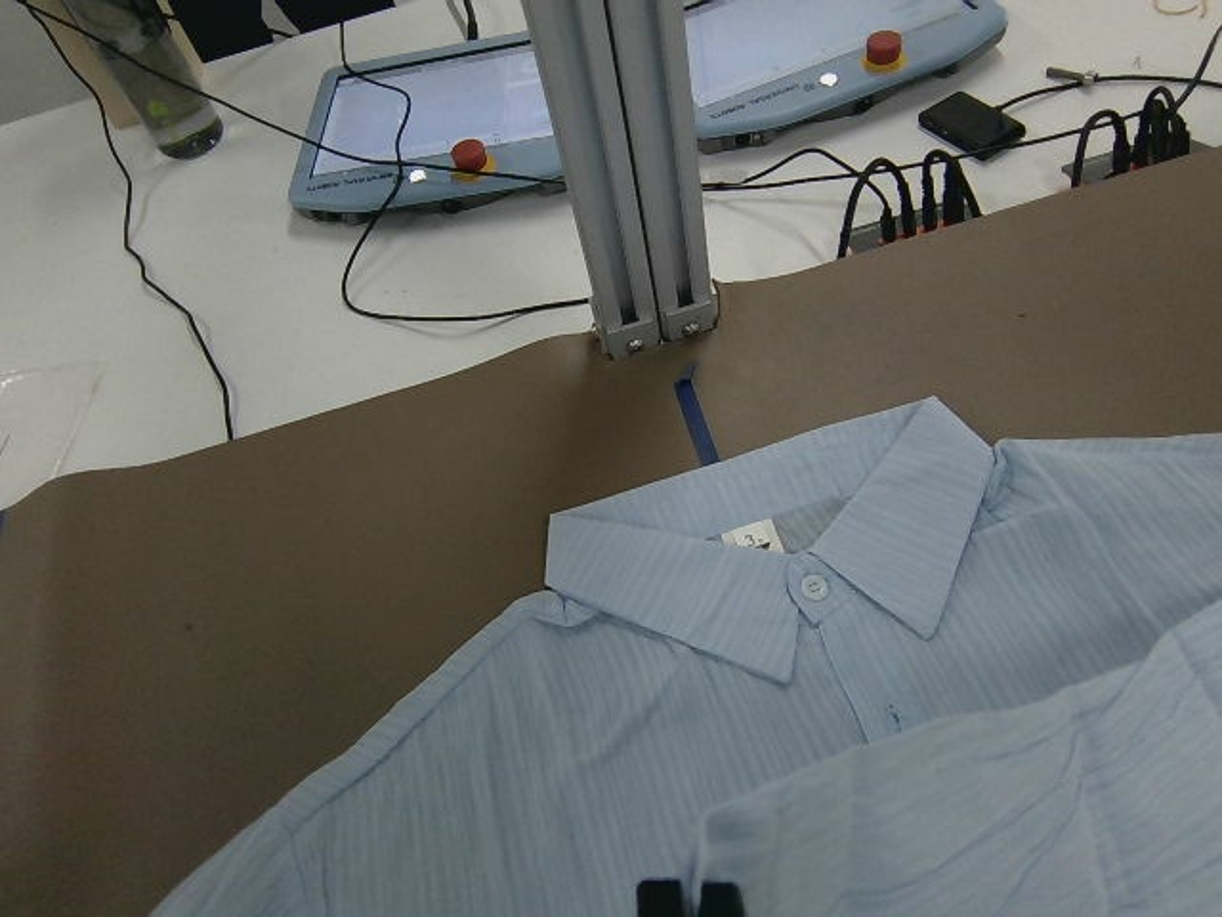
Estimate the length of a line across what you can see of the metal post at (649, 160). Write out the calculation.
Physical span: about 6.1 cm
Edges: (565, 179), (696, 150)
Span in pixels = sqrt((696 - 565)^2 + (179 - 150)^2) = 134 px
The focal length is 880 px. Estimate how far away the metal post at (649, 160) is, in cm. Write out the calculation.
Distance = focal length * physical span / span in pixels = 880 * 6.1 / 134 = 40.1 cm
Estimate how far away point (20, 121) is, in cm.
100.5
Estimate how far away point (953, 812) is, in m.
0.33
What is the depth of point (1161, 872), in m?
0.31
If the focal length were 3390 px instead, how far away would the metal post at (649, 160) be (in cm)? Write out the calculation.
Distance = focal length * physical span / span in pixels = 3390 * 6.1 / 134 = 154.3 cm
